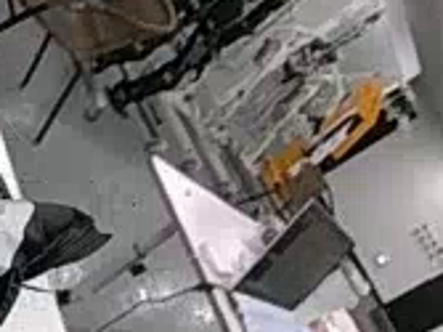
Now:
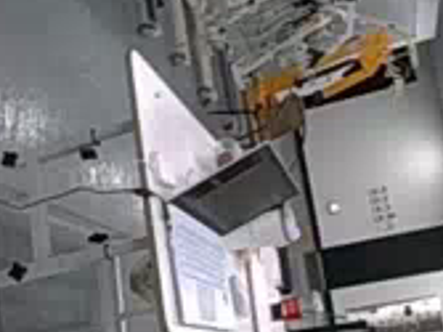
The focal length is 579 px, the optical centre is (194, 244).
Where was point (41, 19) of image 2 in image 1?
[56, 165]
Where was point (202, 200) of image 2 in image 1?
[263, 280]
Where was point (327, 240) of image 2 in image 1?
[387, 293]
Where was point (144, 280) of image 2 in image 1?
out of view
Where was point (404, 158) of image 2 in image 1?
[433, 191]
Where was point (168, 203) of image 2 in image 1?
[232, 291]
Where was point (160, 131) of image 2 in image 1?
[201, 225]
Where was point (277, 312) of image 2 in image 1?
out of view
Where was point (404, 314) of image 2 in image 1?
out of view
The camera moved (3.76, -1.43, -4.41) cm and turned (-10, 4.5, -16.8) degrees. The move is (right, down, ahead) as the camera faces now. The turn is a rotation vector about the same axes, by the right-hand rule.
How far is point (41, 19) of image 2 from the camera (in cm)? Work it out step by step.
In image 1: (56, 165)
Lens distortion: small
With the camera's turn undone = (56, 165) rotated by (10, -4.5, 16.8) degrees = (46, 10)
Disparity in y = 10 - 19 = -9 px, too small to triangulate
Estimated depth ≈ 231.8 cm
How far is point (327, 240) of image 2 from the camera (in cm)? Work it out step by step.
In image 1: (387, 293)
Lens distortion: small
With the camera's turn undone = (387, 293) rotated by (10, -4.5, 16.8) degrees = (330, 239)
Disparity in x = 330 - 327 = 3 px, too small to triangulate
Estimated depth ≈ 880.7 cm
